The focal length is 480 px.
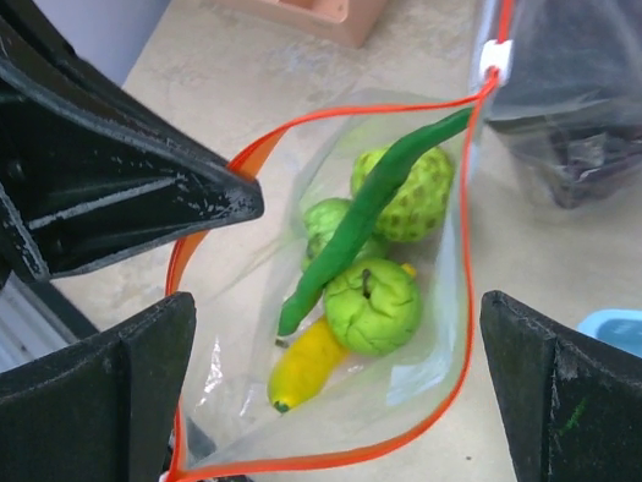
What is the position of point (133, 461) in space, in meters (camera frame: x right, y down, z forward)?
(-0.041, 0.049, 0.106)

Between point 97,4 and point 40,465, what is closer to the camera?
point 40,465

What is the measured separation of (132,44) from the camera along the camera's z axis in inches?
25.06

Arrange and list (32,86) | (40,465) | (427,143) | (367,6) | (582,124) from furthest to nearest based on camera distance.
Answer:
(367,6) → (582,124) → (427,143) → (32,86) → (40,465)

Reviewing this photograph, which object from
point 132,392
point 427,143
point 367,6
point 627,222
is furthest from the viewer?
point 367,6

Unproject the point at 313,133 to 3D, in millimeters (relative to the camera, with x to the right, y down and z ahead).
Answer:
(-7, -103, 468)

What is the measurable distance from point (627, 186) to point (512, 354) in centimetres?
28.7

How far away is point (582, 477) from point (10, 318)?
26.53 inches

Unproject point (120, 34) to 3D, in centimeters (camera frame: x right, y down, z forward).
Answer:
(-25.5, -26.2, 62.1)

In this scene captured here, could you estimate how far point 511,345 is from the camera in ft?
0.40

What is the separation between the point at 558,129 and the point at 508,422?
21.9 centimetres

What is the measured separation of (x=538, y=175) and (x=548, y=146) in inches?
2.71

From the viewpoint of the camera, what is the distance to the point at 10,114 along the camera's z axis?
0.466ft

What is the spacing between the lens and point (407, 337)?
0.31 m

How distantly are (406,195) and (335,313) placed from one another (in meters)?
0.09

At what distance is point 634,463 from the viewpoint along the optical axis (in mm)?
69

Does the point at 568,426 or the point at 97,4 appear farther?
the point at 97,4

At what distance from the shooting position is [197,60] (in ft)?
1.84

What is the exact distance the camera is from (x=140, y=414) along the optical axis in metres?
0.11

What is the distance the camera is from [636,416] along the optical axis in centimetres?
6.9

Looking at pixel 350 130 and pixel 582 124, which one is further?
pixel 350 130

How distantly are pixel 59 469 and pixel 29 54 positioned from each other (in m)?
0.11

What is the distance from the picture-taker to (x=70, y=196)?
6.35 inches
